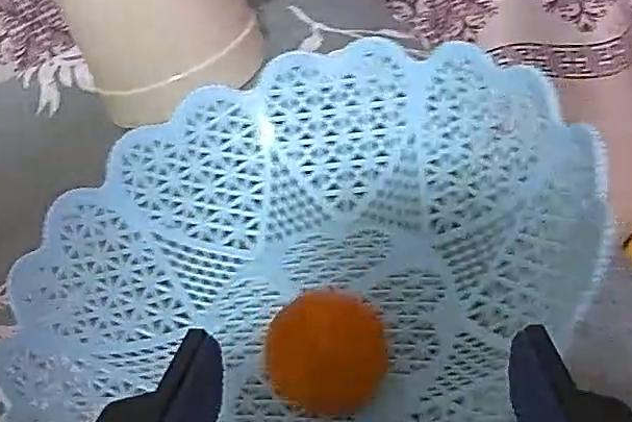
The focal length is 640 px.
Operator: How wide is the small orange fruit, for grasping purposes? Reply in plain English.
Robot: Around 3.9 cm, I'd say.
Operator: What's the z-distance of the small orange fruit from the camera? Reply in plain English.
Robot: 18.6 cm, roughly.
